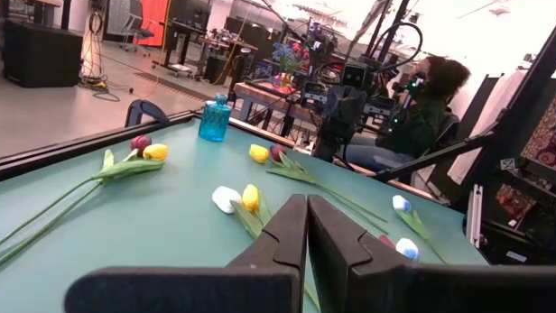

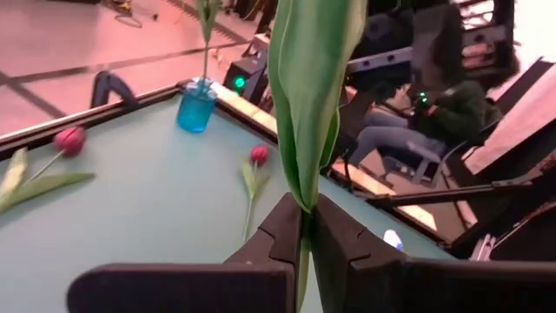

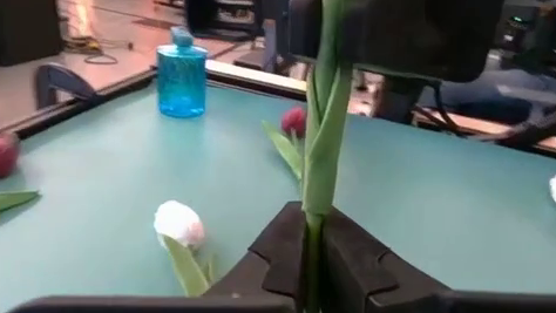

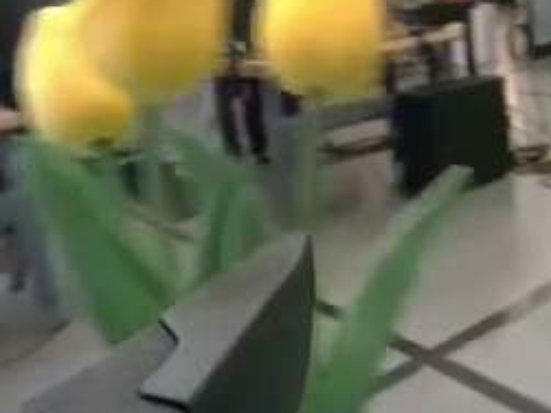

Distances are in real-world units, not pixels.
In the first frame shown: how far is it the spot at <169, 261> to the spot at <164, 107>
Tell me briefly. Approximately 366.1 centimetres.
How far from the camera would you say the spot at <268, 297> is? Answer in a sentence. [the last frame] Its depth is about 8.1 centimetres.
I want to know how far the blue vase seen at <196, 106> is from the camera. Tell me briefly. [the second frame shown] Maybe 54.8 centimetres.
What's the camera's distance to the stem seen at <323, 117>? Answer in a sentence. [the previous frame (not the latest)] The camera is 8.8 centimetres from the stem seen at <323, 117>.
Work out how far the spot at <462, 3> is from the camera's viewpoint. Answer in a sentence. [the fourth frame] The spot at <462, 3> sits about 420.5 centimetres away.
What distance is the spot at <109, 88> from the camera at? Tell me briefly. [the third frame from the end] 52.5 centimetres.
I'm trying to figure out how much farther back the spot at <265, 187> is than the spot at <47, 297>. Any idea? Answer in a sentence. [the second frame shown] My estimate is 27.1 centimetres.
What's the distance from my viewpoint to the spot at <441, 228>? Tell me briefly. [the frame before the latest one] About 34.9 centimetres from the camera.
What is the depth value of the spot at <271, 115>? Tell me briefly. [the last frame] Around 366.7 centimetres.
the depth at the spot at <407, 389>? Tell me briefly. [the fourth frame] Estimated at 210.0 centimetres.
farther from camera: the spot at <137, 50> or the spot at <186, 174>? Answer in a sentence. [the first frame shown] I think the spot at <137, 50>.
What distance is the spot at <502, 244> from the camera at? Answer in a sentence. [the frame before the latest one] I'd say 34.1 centimetres.
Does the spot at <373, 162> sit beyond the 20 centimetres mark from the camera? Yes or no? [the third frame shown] yes
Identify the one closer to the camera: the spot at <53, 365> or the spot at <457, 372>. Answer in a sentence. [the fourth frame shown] The spot at <457, 372> sits closer.
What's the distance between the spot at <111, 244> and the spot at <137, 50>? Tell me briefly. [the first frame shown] Around 663.6 centimetres.
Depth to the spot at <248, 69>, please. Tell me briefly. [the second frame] Estimated at 206.6 centimetres.
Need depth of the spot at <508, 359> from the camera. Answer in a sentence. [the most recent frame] I'd say 215.0 centimetres.
